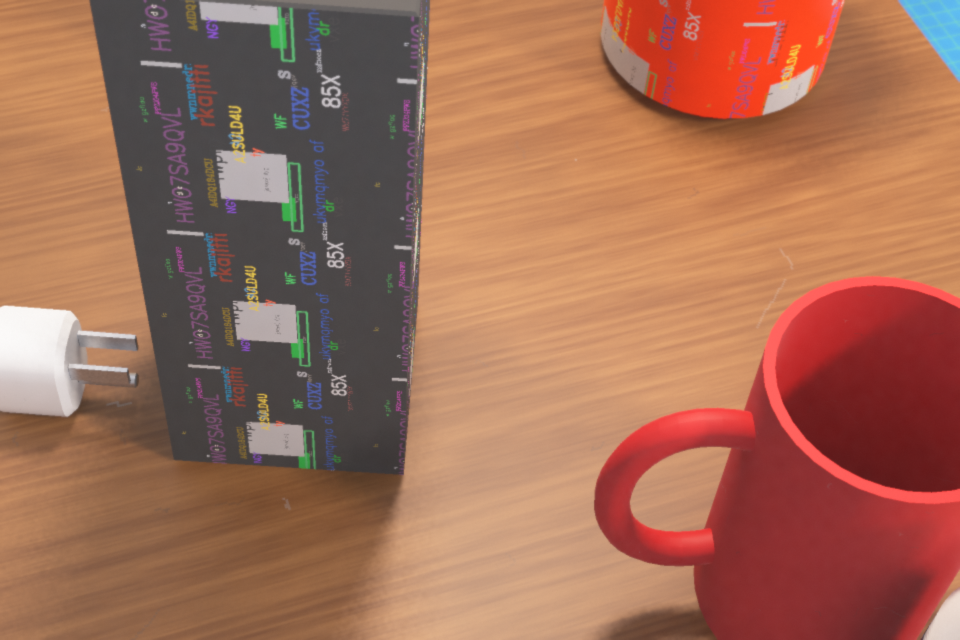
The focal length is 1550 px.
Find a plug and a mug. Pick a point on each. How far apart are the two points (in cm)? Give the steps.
Plug: pixel (53, 361), depth: about 46.3 cm
Mug: pixel (797, 506), depth: about 38.4 cm
Gap across the image: about 20.9 cm
Depth gap = 46.3 - 38.4 = 7.9 cm
Straight-line distance = sqrt(gap across the image^2 + depth gap^2) = sqrt(20.9^2 + 7.9^2) = 22.3 cm
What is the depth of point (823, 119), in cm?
59.0
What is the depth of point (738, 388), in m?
0.510
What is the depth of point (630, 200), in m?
0.559
